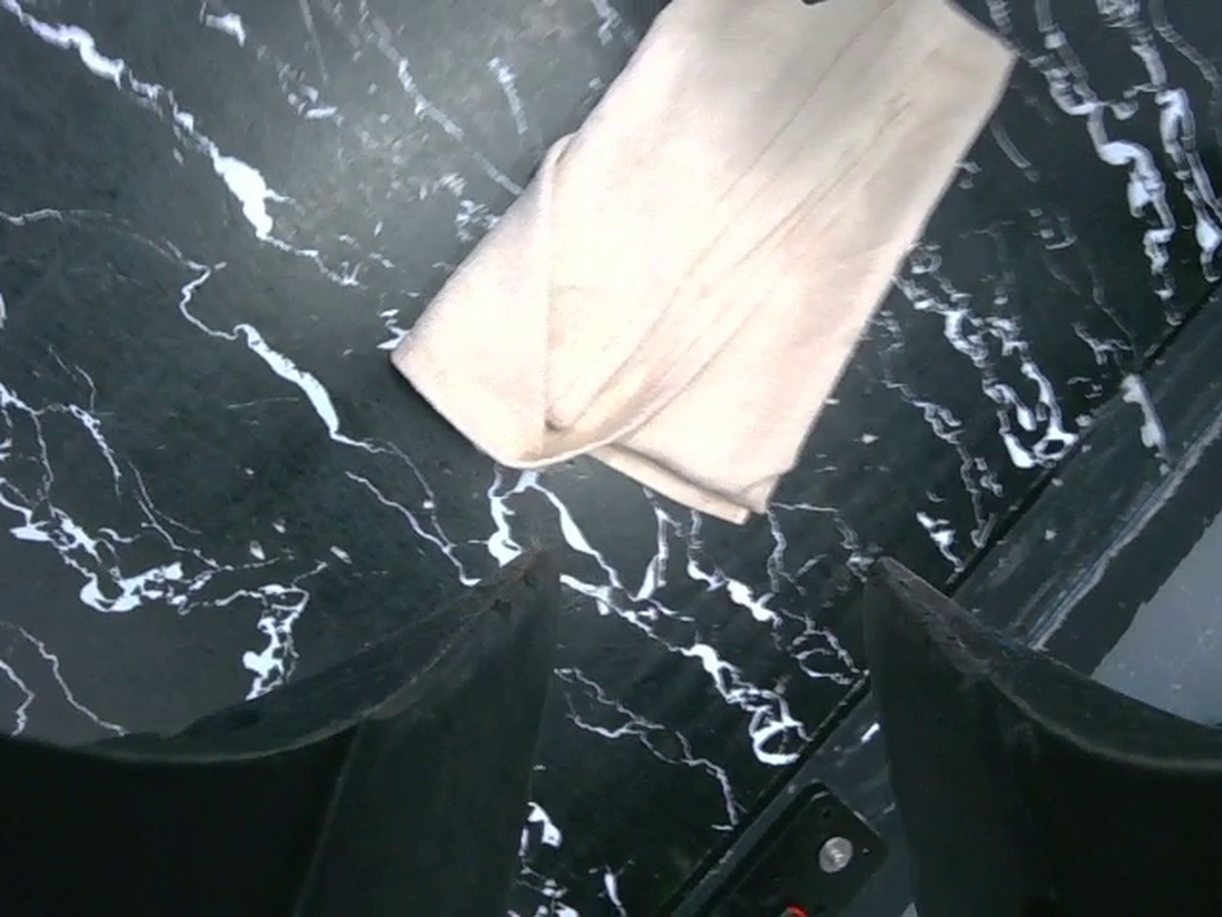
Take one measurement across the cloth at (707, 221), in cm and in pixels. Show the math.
Real span: about 14.5 cm
Endpoints: (570, 135), (865, 320)
Span in pixels = sqrt((865 - 570)^2 + (320 - 135)^2) = 348 px
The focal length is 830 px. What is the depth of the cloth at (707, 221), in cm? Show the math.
Depth = focal length * real span / span in pixels = 830 * 14.5 / 348 = 34.6 cm
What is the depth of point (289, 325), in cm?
29.5
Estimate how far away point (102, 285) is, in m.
0.271
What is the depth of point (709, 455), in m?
0.354
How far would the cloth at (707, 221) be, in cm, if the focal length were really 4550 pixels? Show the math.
Depth = focal length * real span / span in pixels = 4550 * 14.5 / 348 = 189.6 cm
